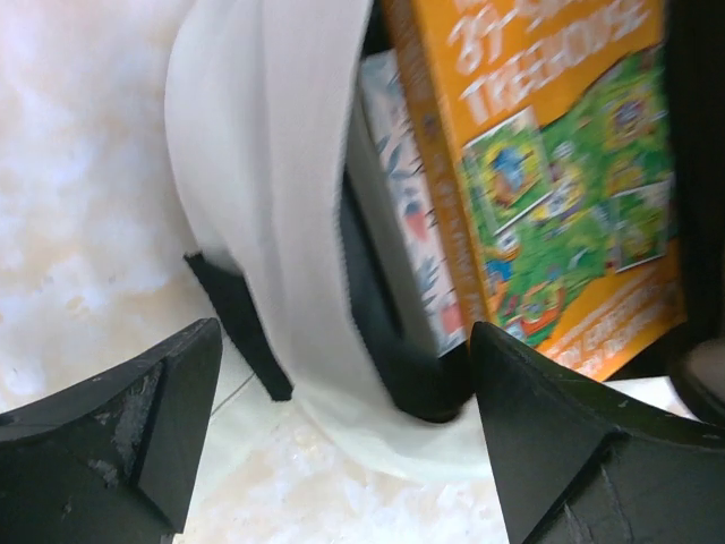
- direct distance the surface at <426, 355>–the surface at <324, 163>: 0.12m
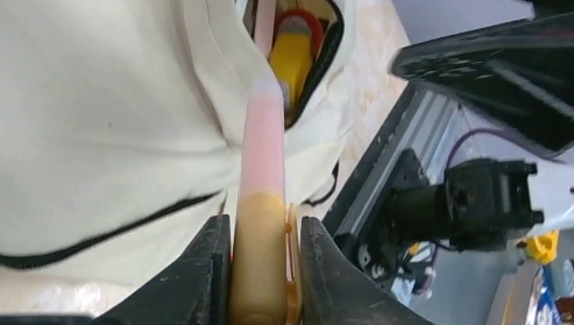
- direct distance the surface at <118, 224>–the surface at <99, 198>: 0.03m
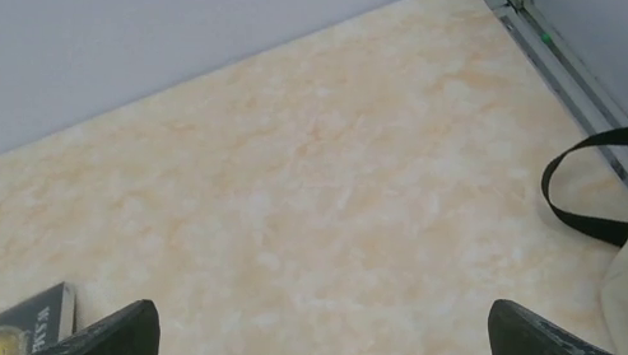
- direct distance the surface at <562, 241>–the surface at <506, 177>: 0.08m
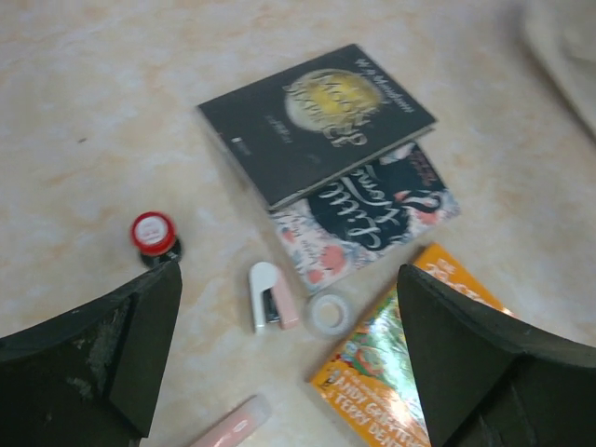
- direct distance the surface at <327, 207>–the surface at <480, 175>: 0.21m
